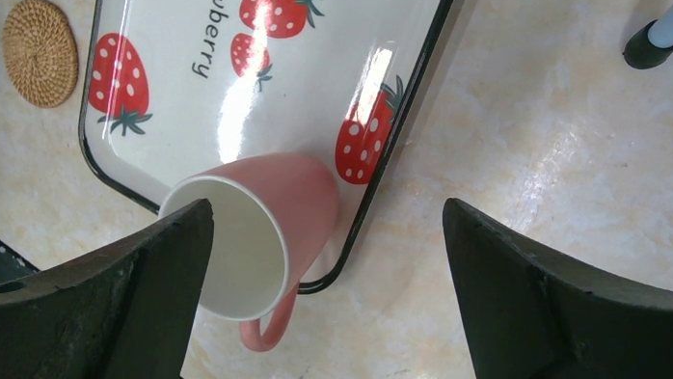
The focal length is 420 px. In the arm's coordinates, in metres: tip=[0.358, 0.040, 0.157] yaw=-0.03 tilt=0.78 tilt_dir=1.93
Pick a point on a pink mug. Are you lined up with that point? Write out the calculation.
Pink mug: at (271, 193)
Where the gripper would land if it went straight down: (406, 150)
Offset right in the picture: about -0.049 m
Offset up in the picture: about -0.011 m
Picture right, in the arm's axes = (cos(yaw), sin(yaw)) = (cos(-0.03), sin(-0.03)) = (1.000, -0.030)
Picture up, in the arm's axes = (-sin(yaw), cos(yaw)) = (0.030, 1.000)
Move = offset right * picture right + offset up * picture up = -0.049 * (1.000, -0.030) + (-0.011) * (0.030, 1.000) = (-0.049, -0.010) m
Goal = tip + move = (0.358, 0.040) + (-0.049, -0.010) = (0.309, 0.030) m
Distance to move = sqrt((-0.049)^2 + (-0.010)^2) = 0.050 m
Lined up (within 0.02 m)? 0.050 >= 0.02, so no
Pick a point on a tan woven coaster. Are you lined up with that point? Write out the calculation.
Tan woven coaster: at (39, 39)
Where the gripper would land if it went straight down: (406, 150)
Offset right in the picture: about -0.342 m
Offset up in the picture: about 0.083 m
Picture right, in the arm's axes = (cos(yaw), sin(yaw)) = (cos(-0.03), sin(-0.03)) = (1.000, -0.030)
Picture up, in the arm's axes = (-sin(yaw), cos(yaw)) = (0.030, 1.000)
Move = offset right * picture right + offset up * picture up = -0.342 * (1.000, -0.030) + 0.083 * (0.030, 1.000) = (-0.340, 0.093) m
Goal = tip + move = (0.358, 0.040) + (-0.340, 0.093) = (0.018, 0.133) m
Distance to move = sqrt((-0.340)^2 + 0.093^2) = 0.352 m
Lined up (within 0.02 m)? 0.352 >= 0.02, so no
